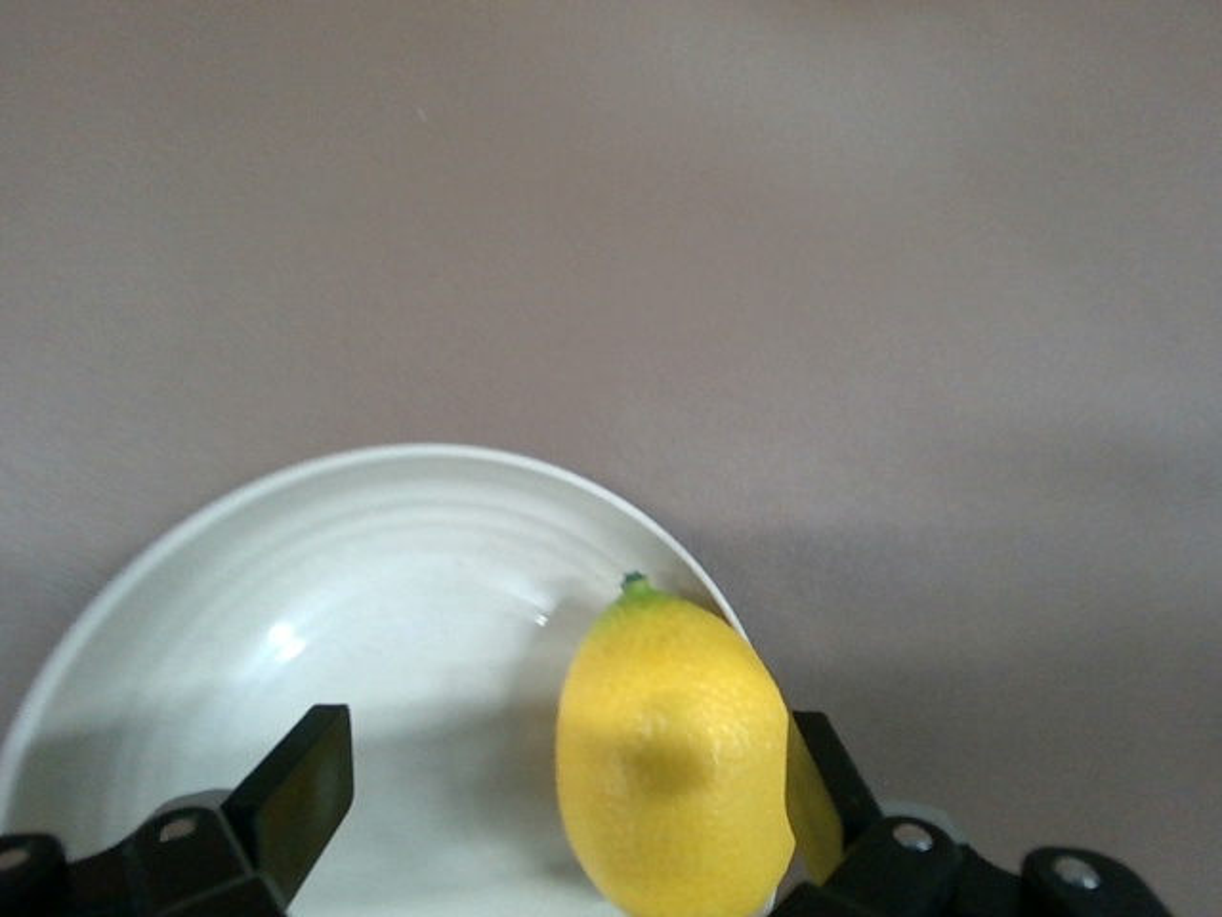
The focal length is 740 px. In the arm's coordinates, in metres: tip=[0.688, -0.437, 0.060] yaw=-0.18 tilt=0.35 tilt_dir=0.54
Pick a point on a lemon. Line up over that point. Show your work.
Lemon: at (673, 767)
Where the gripper would land: (552, 726)
Gap right in the picture: about 0.022 m
Gap up in the picture: about -0.006 m
Picture right, in the arm's axes = (cos(yaw), sin(yaw)) = (cos(-0.18), sin(-0.18)) = (0.984, -0.179)
Picture up, in the arm's axes = (-sin(yaw), cos(yaw)) = (0.179, 0.984)
Move = gap right * picture right + gap up * picture up = 0.022 * (0.984, -0.179) + (-0.006) * (0.179, 0.984) = (0.021, -0.010) m
Goal = tip + move = (0.688, -0.437) + (0.021, -0.010) = (0.709, -0.447) m
Distance to move = sqrt(0.021^2 + (-0.010)^2) = 0.023 m
Lined up to begin with (within 0.02 m)? 0.023 >= 0.02, so no
